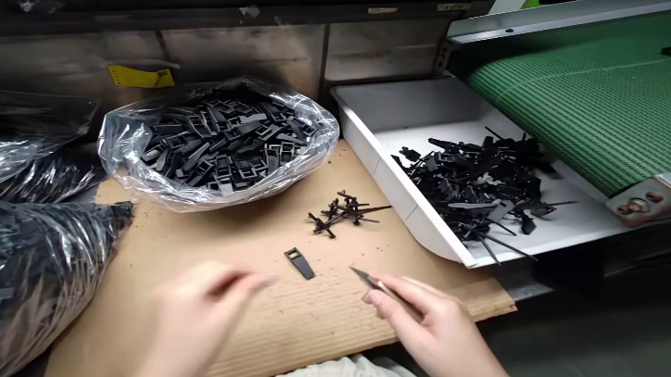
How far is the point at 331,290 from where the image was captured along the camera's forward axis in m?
0.41

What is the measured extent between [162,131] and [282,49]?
0.27m

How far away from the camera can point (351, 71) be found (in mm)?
559

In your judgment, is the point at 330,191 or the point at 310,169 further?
the point at 330,191

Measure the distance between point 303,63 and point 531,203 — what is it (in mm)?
513

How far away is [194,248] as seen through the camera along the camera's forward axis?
1.404ft

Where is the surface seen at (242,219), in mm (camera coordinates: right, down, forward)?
(-151, 65, 472)

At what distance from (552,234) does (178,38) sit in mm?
664

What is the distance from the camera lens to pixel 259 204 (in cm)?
50.3

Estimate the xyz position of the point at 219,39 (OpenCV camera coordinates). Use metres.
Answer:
(-0.183, -0.313, 0.417)

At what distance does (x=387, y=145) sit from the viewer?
619 mm

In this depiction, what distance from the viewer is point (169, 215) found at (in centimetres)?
45.5

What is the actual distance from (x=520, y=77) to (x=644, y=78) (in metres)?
0.15

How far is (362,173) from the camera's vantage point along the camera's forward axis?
1.855 ft

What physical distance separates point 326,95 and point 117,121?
1.242ft

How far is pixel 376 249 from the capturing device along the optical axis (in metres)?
0.46

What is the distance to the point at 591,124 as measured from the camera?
391 mm

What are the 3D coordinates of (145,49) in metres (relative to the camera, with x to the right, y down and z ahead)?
(-0.284, -0.275, 0.385)

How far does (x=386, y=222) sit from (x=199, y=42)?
48.2 centimetres
